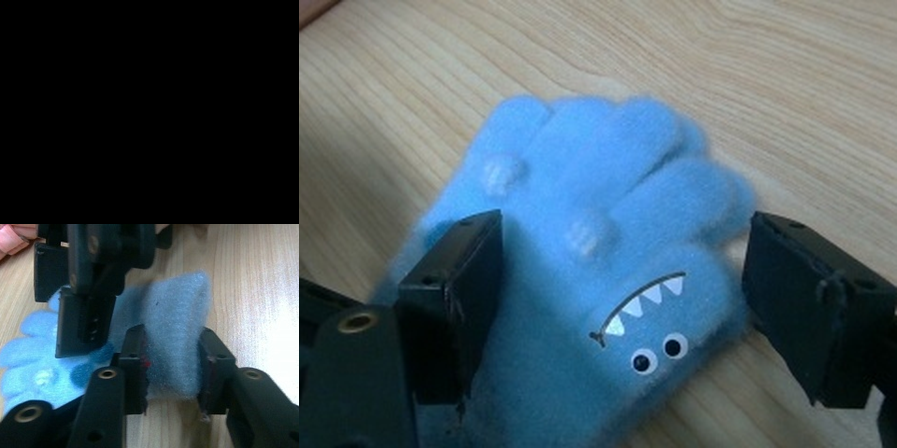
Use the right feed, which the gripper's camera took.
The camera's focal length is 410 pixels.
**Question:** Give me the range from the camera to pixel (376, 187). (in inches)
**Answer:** 5.6 in.

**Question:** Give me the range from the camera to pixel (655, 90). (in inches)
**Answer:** 5.5 in.

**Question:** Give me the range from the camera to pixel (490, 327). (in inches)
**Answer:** 3.4 in.

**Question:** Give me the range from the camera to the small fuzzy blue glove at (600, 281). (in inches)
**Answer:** 3.8 in.

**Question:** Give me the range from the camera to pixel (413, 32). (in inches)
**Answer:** 6.9 in.

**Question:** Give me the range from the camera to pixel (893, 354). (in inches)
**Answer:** 2.4 in.

